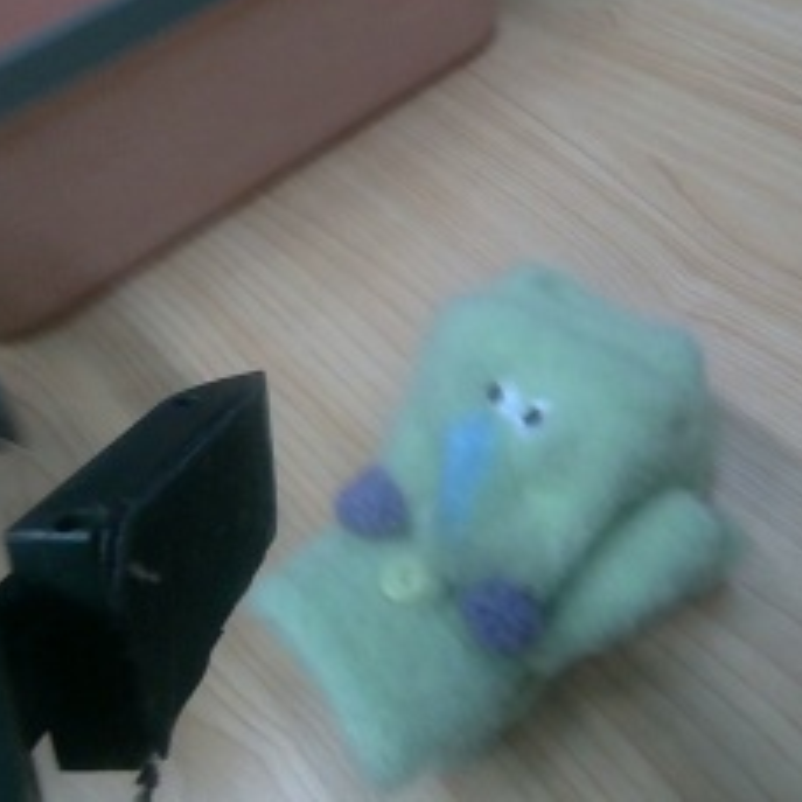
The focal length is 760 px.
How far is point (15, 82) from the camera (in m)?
0.209
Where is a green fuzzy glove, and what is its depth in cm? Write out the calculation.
Position in the image: (527, 534)
Edges: (293, 649), (699, 361)
Size in pixels = √((699 − 293)² + (649 − 361)²) = 498 px
Real size ≈ 10.7 cm
Distance from the camera = focal length × real size ÷ size in pixels = 760 × 10.7 ÷ 498 = 16.3 cm
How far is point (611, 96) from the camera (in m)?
0.297
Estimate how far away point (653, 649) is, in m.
0.182
